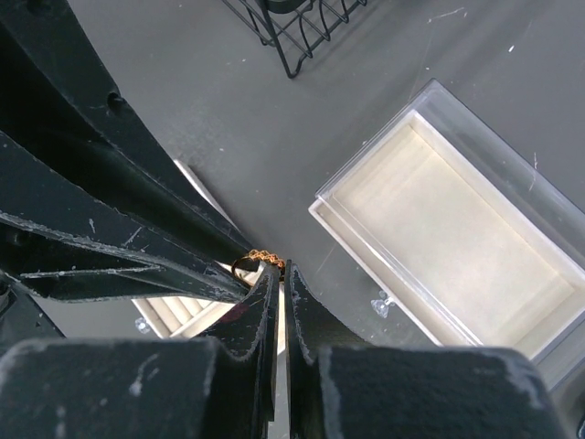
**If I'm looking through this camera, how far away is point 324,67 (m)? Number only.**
0.401

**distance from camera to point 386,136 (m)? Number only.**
0.318

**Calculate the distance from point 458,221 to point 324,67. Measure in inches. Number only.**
8.7

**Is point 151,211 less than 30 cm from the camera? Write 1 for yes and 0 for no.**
1

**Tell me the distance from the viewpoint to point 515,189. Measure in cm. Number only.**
37.4

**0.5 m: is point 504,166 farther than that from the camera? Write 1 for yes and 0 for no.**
0

